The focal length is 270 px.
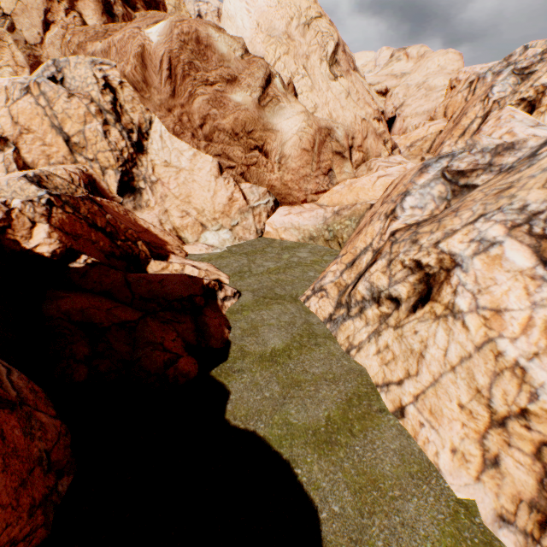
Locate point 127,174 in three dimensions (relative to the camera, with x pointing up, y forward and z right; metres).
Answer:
(6.73, 18.64, -9.93)

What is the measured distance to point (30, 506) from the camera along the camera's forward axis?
4.28 m

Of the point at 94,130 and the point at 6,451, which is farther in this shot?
the point at 94,130

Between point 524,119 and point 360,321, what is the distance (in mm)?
10923

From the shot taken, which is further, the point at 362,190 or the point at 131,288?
the point at 362,190

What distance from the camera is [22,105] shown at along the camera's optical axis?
669 inches

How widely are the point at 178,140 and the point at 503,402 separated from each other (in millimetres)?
22810

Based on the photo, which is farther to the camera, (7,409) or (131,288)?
(131,288)

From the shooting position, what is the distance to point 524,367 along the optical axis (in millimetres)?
5348

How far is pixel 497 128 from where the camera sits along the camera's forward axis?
11.7 meters

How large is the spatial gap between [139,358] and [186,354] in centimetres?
144

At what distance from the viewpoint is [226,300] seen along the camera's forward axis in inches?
477

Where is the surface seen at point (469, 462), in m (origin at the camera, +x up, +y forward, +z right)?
(-4.16, 6.01, 4.31)

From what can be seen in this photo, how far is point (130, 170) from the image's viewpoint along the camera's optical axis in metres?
18.7

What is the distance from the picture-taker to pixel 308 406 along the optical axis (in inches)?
300

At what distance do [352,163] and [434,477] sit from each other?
82.8 feet

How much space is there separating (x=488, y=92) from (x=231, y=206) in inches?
1090

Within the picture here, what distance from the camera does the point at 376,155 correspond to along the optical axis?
27312mm

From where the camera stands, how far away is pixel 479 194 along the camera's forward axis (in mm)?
7902

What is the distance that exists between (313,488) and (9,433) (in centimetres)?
572

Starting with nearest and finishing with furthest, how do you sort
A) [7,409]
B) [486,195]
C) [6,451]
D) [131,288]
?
[6,451]
[7,409]
[486,195]
[131,288]

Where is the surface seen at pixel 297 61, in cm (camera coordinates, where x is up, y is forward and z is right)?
(1929, 2494, 222)

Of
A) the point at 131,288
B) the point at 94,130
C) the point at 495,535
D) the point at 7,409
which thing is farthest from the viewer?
the point at 94,130
